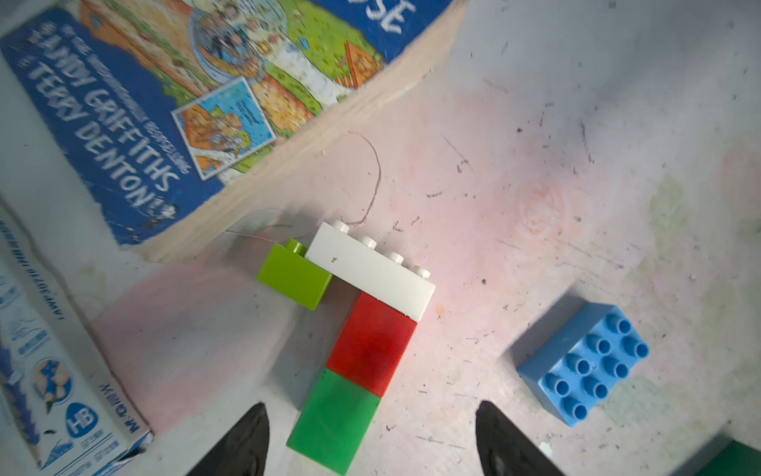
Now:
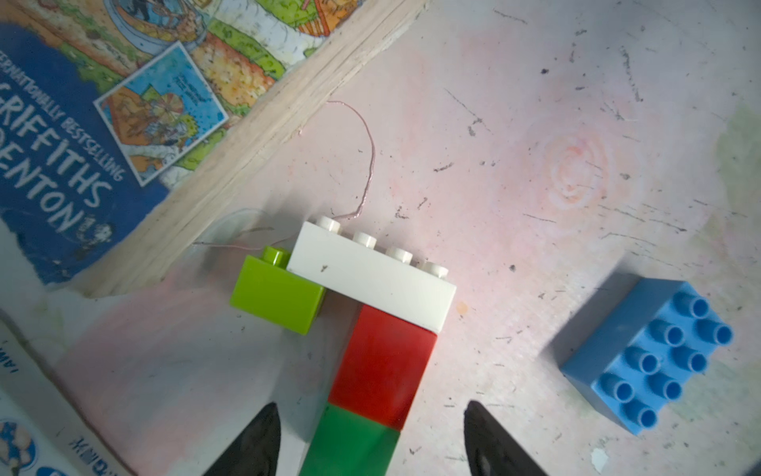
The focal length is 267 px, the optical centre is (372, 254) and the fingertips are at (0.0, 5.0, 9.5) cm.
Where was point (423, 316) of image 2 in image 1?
[407, 306]
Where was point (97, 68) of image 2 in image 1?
[177, 88]
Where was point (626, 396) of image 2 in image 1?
[564, 392]
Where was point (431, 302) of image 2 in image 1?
[415, 296]
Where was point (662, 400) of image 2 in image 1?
[592, 399]
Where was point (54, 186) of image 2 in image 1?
[133, 171]
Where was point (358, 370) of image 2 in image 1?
[352, 344]
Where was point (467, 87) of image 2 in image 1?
[458, 135]
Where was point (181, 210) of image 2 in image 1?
[227, 202]
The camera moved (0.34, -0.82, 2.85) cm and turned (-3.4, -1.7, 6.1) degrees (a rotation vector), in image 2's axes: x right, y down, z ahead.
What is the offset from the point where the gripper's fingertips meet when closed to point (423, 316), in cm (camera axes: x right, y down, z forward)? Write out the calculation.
Match in image 1: (407, 306)
Lens distortion: small
Corrected for the turn = (407, 306) rotated by (3.4, 1.7, -6.1) degrees = (419, 286)
Shift in y = 286 - 316 = -30 px
Pixels from centre = 286 - 254 = 32 px
Depth = (focal length * move down - pixels from centre * move ahead) / shift = (267 * (-0.82) - 32 * 2.85) / (-30) = (-218.94 - 91.2) / (-30) = -310.14 / (-30) = 10.3 cm
Right of the camera = (x - centre x) * depth / focal length = (423 - 372) * 10.3 / 267 = 2.0 cm
Down from the camera = (y - centre y) * depth / focal length = (316 - 254) * 10.3 / 267 = 2.4 cm
From the fingertips = (right, down, depth) - fingertips = (2.0, 2.4, 10.3) - (0.0, 5.0, 9.5) = (2.0, -2.6, 0.8) cm
Between the fingers? no
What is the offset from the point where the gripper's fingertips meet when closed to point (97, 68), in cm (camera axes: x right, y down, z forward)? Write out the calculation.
Match in image 1: (177, 88)
Lens distortion: small
Corrected for the turn = (177, 88) rotated by (3.4, 1.7, -6.1) degrees = (165, 91)
Shift in x = 165 - 97 = 68 px
Pixels from centre = 165 - 372 = -207 px
Depth = (focal length * move right - pixels from centre * move ahead) / shift = (267 * 0.34 - (-207) * 2.85) / 68 = (90.78 - (-589.95)) / 68 = 680.73 / 68 = 10.0 cm
Right of the camera: about -10.2 cm
Down from the camera: about -6.5 cm
From the fingertips = (right, down, depth) - fingertips = (-10.2, -6.5, 10.0) - (0.0, 5.0, 9.5) = (-10.2, -11.5, 0.5) cm
Between the fingers? no
